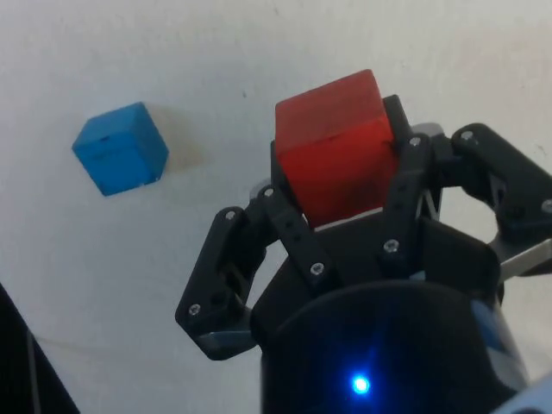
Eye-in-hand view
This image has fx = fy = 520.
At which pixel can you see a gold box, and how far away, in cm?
Not found

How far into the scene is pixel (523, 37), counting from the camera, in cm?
Approximately 39.7 cm

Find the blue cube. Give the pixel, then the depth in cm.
(120, 149), 40.1 cm

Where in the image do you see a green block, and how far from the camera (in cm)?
Not in the image

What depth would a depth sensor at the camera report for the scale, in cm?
Scale not found

